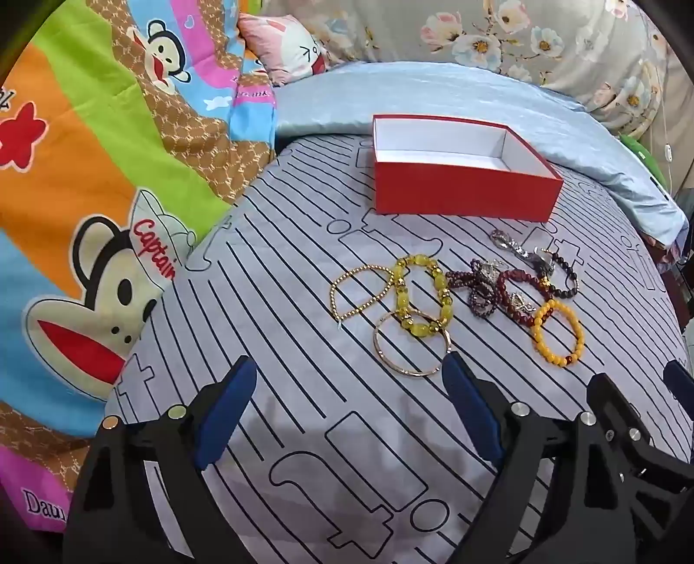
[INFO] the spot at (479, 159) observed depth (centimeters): 36.5
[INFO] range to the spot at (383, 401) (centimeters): 17.3
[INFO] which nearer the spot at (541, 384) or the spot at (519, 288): spot at (541, 384)
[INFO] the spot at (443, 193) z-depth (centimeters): 25.8
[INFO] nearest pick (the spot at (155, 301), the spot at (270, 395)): spot at (270, 395)
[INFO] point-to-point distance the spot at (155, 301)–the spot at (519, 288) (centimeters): 37.1
